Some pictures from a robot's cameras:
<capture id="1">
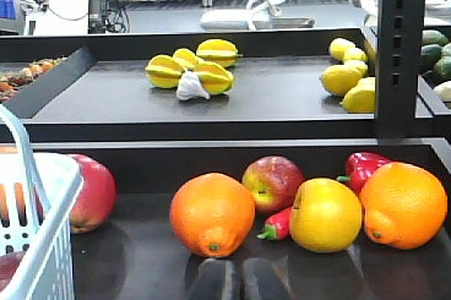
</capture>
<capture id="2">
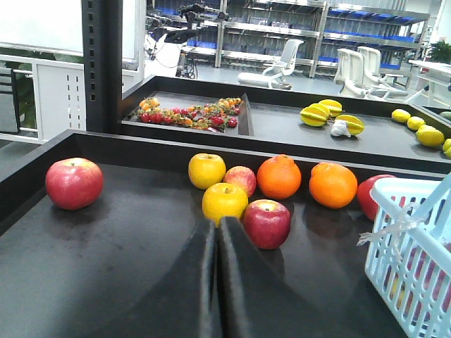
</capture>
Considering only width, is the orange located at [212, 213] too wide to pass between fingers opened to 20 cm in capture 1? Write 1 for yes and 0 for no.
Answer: 0
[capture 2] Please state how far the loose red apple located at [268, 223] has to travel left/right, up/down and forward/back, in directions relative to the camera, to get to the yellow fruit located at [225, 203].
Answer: 6.7 cm left, 2.7 cm up and 4.2 cm forward.
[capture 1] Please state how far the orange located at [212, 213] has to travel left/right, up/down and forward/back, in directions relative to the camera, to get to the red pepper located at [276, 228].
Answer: 7.2 cm right, 2.2 cm down and 5.0 cm forward.
